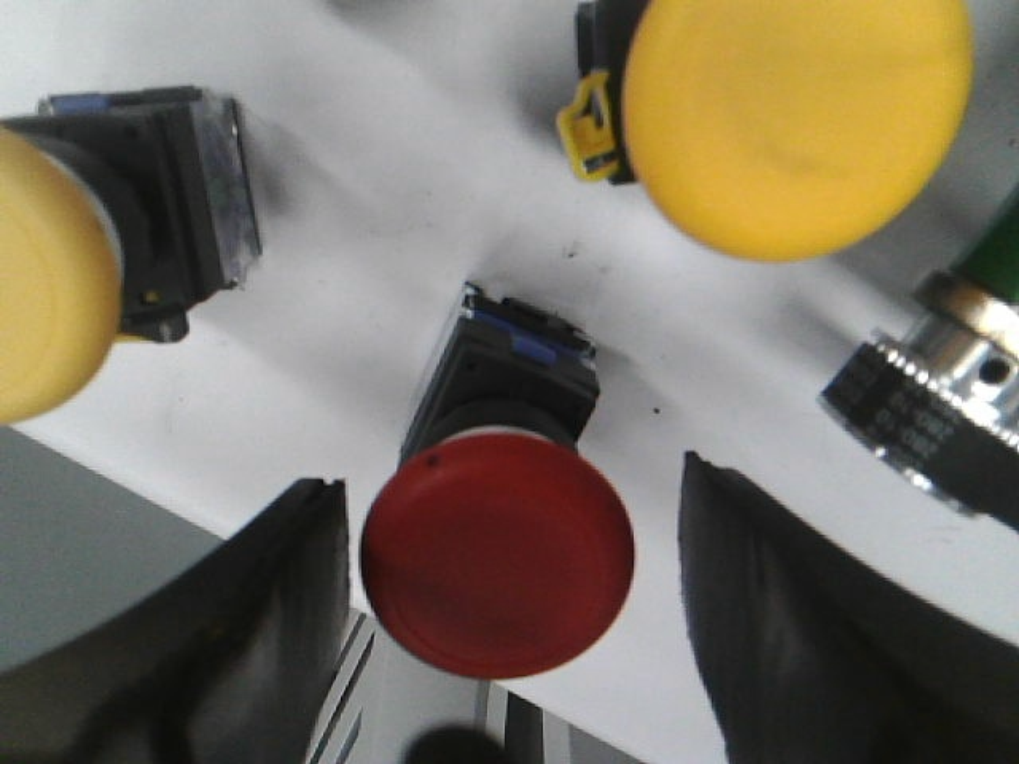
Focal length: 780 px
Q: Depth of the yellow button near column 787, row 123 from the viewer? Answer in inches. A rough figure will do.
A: The distance from the camera to the yellow button near column 787, row 123 is 3 inches.
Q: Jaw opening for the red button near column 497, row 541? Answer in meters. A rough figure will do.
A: The red button near column 497, row 541 has a width of 0.04 meters.
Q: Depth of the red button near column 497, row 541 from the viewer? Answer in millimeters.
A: Seen from the camera, the red button near column 497, row 541 lies at a depth of 105 millimeters.
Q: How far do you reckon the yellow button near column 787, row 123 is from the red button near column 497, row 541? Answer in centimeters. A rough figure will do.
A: The Euclidean distance from the yellow button near column 787, row 123 to the red button near column 497, row 541 measures 6 centimeters.
